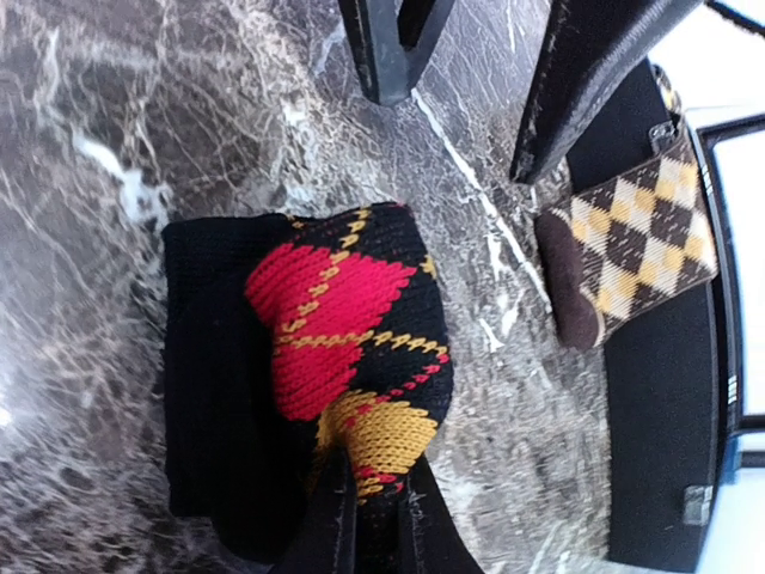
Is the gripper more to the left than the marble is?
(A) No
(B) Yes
A
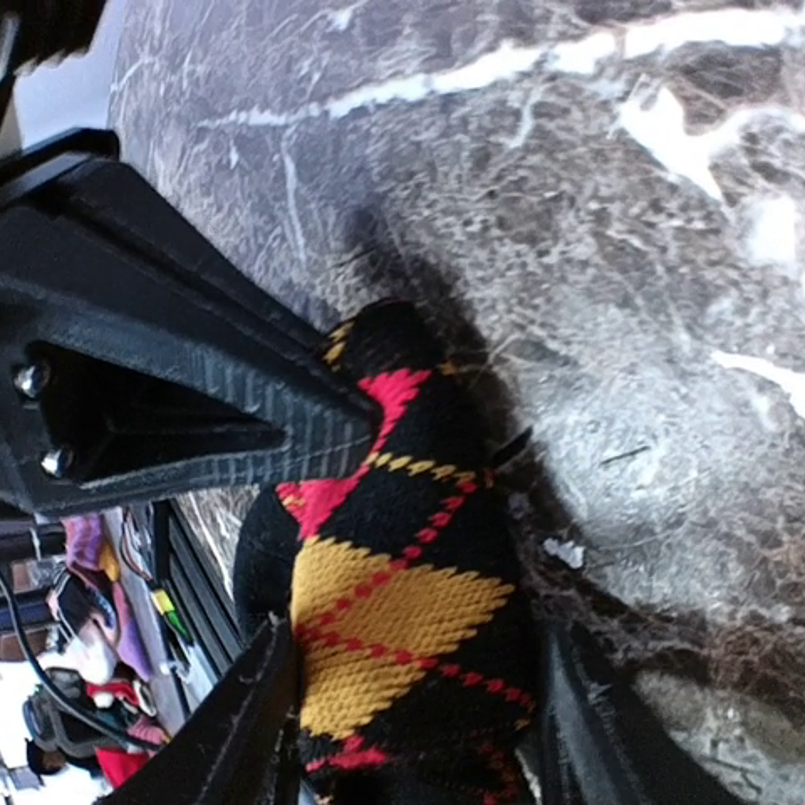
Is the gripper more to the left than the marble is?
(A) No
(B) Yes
B
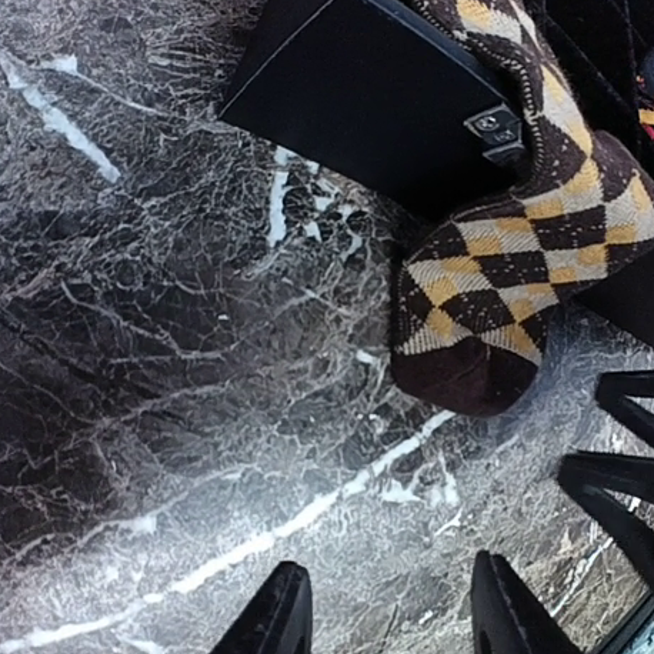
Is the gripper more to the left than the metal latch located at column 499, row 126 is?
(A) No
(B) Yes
B
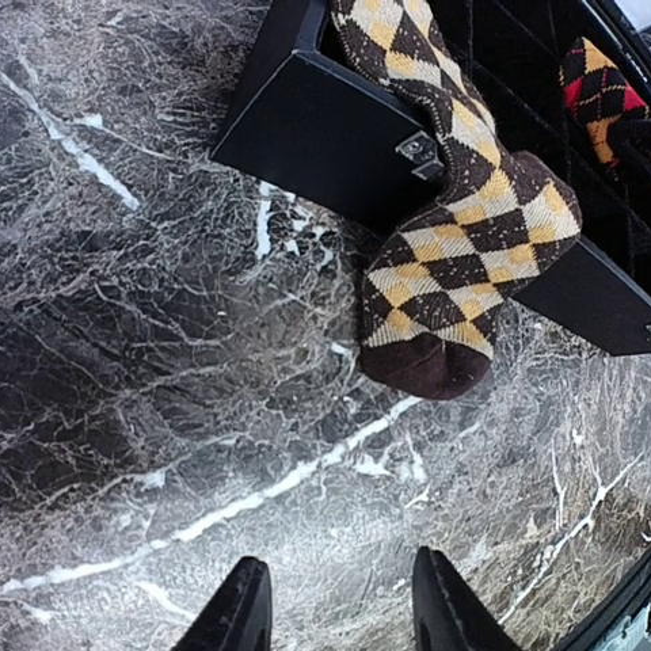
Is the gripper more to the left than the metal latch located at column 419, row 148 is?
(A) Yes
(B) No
A
